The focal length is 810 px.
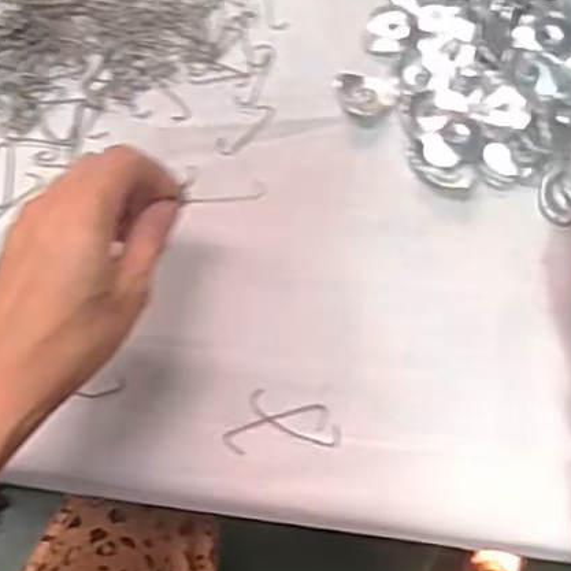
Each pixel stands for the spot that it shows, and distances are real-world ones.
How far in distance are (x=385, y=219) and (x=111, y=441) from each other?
0.649 ft

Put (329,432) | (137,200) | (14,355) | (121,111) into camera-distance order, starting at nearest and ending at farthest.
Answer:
(14,355) < (137,200) < (329,432) < (121,111)

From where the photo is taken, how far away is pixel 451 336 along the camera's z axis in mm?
453

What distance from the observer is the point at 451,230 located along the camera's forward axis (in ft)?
1.570

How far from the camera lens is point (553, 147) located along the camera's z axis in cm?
48.0

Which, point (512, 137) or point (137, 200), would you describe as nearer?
point (137, 200)

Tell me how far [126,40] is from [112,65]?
1.9 centimetres

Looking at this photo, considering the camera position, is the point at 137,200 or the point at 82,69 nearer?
the point at 137,200

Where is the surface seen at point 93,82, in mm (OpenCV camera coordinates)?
(-116, -123, 478)

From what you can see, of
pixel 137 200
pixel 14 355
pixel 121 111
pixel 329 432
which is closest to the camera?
pixel 14 355

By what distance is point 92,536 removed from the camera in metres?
0.554

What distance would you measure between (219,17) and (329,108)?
9.3 centimetres

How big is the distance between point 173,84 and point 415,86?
0.477 feet

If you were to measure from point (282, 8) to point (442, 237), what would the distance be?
0.576 feet

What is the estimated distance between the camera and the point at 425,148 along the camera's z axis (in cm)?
47.7

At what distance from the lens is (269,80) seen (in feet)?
1.592

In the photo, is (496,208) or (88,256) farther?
(496,208)

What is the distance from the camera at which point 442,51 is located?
0.498m

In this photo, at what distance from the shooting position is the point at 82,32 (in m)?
0.486

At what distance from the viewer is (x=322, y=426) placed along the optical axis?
0.433 m

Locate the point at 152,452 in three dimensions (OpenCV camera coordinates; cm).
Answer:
(-6.9, 8.6, 42.2)

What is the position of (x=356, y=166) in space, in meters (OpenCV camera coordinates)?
(0.041, -0.071, 0.479)

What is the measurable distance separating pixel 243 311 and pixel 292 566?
0.696 metres
